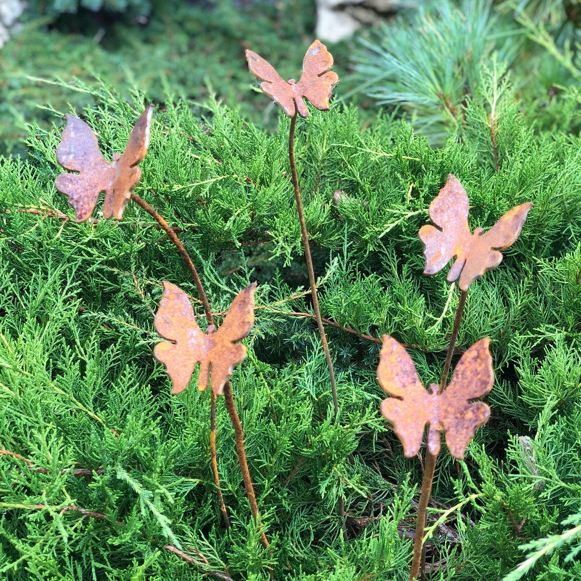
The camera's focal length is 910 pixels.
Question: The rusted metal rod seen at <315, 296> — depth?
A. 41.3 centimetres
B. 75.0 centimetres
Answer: B

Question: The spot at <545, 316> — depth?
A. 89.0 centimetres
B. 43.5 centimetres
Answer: A

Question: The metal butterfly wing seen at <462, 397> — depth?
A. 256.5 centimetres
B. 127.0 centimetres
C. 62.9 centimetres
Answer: C

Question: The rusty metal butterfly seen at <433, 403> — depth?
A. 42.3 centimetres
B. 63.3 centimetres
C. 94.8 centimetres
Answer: B

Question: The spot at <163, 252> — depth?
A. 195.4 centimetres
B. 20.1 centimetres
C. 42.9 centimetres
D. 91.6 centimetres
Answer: D

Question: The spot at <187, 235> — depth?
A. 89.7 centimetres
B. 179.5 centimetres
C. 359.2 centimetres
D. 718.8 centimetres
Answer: A

